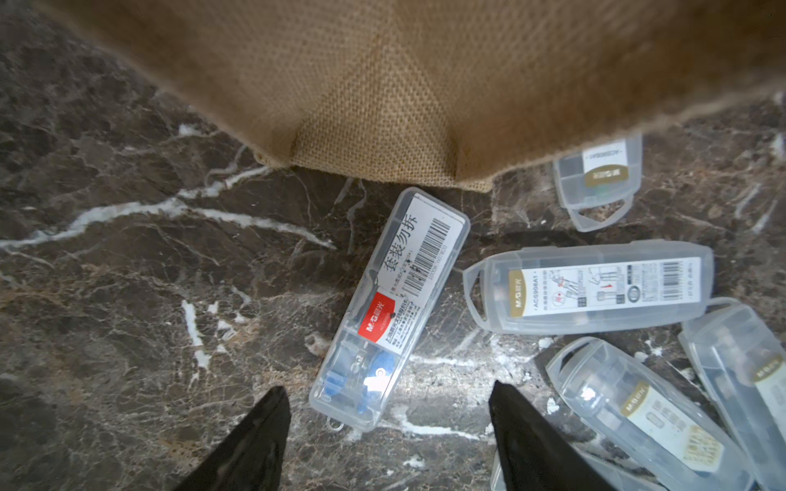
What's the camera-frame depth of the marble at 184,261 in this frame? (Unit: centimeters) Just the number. 15.6
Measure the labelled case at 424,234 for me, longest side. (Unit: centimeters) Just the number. 12.3
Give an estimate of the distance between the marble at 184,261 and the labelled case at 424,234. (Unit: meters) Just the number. 0.135
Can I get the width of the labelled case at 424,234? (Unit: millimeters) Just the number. 40
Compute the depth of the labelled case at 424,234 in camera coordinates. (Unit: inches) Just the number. 5.6
